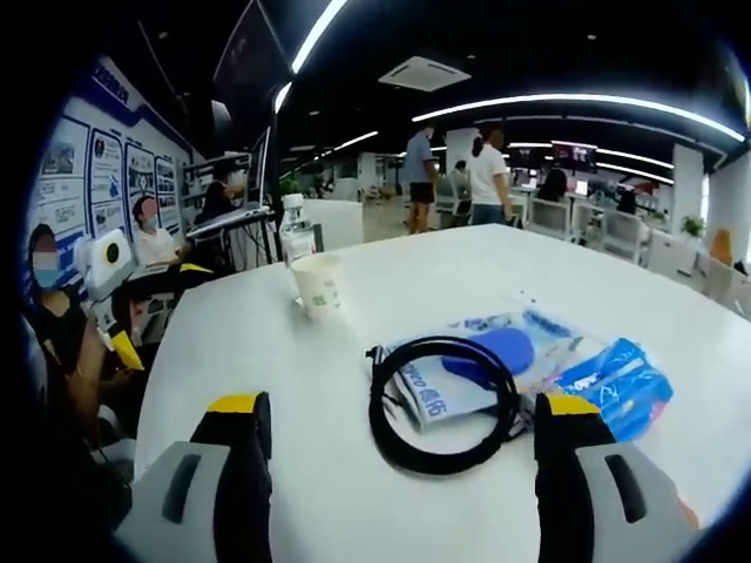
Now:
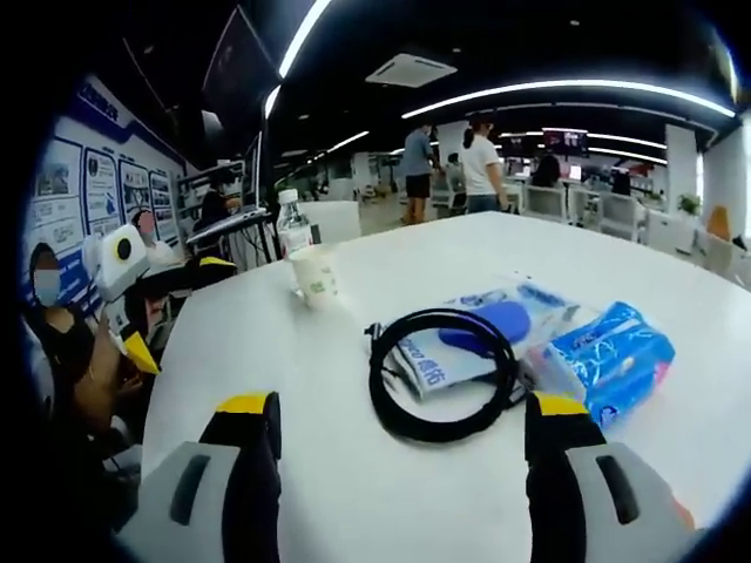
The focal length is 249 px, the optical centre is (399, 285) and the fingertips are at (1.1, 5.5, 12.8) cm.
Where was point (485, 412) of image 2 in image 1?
[484, 446]
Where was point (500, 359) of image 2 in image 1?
[502, 392]
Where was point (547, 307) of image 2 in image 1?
[551, 337]
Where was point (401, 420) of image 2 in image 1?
[401, 450]
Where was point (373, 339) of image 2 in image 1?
[375, 363]
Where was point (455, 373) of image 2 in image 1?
[457, 405]
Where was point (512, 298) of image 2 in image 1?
[516, 325]
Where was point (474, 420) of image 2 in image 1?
[473, 453]
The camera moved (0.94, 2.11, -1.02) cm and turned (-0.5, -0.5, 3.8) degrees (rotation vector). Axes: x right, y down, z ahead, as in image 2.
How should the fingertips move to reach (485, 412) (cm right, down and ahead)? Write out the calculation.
Same point in image 1: (484, 446)
Lens distortion: too large to triangulate
Depth by eye ≈ 16.4 cm
Right of the camera ≈ 6.5 cm
Down from the camera ≈ 9.6 cm
Offset = (right, down, depth) − fingertips = (6.5, 9.6, 16.4) − (1.1, 5.5, 12.8) = (5.4, 4.1, 3.6) cm
Between the fingers? no
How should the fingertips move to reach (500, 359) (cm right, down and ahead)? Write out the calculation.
Same point in image 1: (502, 392)
Lens distortion: too large to triangulate
Depth by eye ≈ 20.3 cm
Right of the camera ≈ 9.0 cm
Down from the camera ≈ 6.6 cm
Offset = (right, down, depth) − fingertips = (9.0, 6.6, 20.3) − (1.1, 5.5, 12.8) = (7.9, 1.1, 7.5) cm
Between the fingers? no
